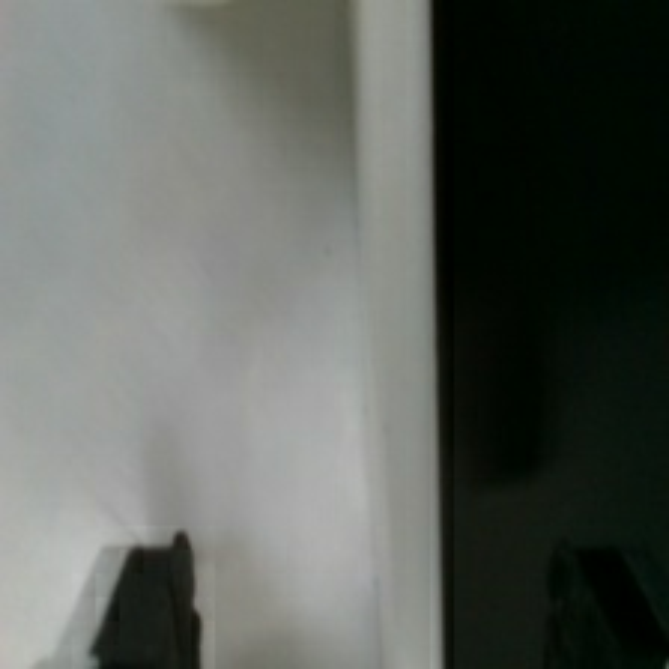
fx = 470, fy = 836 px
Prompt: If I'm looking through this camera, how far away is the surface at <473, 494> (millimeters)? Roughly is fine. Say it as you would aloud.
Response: eighty-seven millimetres

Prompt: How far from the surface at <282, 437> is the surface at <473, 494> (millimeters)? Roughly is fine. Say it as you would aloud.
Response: thirty-seven millimetres

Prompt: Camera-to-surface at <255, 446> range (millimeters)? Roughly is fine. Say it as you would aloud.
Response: ninety-three millimetres

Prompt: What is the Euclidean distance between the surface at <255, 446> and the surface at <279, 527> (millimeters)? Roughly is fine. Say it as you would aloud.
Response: eleven millimetres

